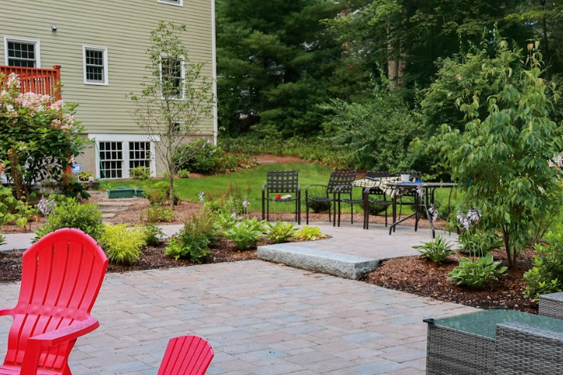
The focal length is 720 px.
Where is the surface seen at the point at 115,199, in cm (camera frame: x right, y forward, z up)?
(-346, 1519, -28)

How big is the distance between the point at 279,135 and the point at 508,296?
1927 centimetres

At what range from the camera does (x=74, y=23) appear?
19.0 m

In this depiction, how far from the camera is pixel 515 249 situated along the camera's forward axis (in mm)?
7443

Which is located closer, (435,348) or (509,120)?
(435,348)

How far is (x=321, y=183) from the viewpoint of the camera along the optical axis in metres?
19.0

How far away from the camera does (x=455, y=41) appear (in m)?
23.2

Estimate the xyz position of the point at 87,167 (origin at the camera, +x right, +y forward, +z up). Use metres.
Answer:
(-4.99, 18.82, 0.50)

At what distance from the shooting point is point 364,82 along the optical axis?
25.8 meters

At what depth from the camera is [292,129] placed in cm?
2646

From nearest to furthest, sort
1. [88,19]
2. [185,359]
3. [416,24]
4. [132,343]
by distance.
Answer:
[185,359] → [132,343] → [88,19] → [416,24]

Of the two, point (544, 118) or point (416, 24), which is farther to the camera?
point (416, 24)

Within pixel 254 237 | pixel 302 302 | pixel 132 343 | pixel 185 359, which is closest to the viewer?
pixel 185 359

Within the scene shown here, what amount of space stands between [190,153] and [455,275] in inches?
390

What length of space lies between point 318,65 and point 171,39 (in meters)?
8.50

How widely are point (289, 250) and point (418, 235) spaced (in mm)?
2683

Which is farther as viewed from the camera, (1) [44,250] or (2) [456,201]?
(2) [456,201]

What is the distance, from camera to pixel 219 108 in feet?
87.3

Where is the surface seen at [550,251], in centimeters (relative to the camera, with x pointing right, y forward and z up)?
(233, 624, -56)

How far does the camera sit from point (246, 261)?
9527 millimetres

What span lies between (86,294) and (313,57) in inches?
945

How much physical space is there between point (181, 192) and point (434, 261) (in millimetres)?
9389

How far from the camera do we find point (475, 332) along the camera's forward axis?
4205mm
